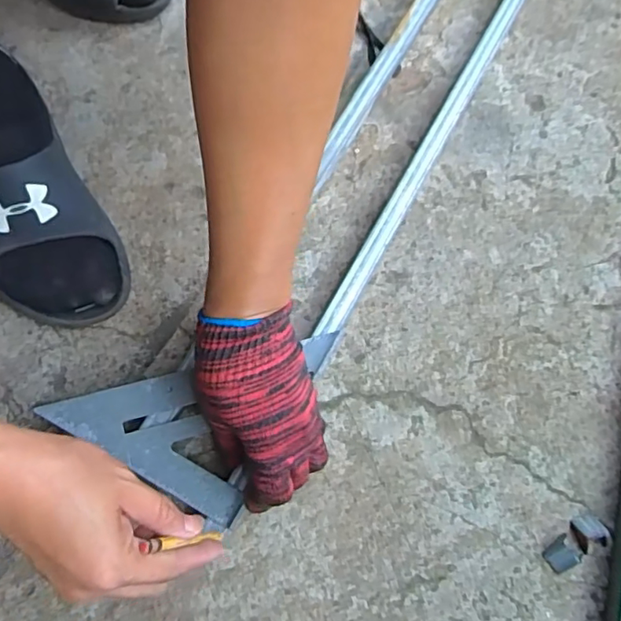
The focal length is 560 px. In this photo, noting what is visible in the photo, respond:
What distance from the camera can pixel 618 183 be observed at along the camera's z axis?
0.575 meters

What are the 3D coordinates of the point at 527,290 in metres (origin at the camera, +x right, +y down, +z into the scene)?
(0.197, -0.018, 0.524)

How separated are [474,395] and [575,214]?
8.48 inches

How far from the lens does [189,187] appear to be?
1.769 feet

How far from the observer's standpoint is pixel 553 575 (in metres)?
0.431

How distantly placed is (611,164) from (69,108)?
0.546 meters

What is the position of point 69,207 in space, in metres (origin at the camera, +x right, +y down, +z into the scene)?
(-0.201, -0.085, 0.462)

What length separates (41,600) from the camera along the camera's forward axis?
400 mm

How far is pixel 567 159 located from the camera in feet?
1.911

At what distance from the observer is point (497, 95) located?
606 mm

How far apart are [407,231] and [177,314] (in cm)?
22.7

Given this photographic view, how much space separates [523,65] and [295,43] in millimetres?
447

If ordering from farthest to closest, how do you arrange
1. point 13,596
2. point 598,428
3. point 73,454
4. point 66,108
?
point 66,108 → point 598,428 → point 13,596 → point 73,454

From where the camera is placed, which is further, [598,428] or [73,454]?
[598,428]

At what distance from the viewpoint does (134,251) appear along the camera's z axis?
511mm

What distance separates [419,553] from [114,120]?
0.490 metres

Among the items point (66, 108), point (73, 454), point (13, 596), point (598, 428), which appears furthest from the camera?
point (66, 108)

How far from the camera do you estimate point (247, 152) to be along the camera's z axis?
305 millimetres

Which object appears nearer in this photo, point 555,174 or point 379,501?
point 379,501

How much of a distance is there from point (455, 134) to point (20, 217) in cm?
41.6

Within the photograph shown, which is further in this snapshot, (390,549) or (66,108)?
(66,108)

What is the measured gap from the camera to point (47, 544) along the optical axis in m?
0.291

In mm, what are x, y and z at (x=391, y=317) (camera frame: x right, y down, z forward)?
(71, 7, 505)
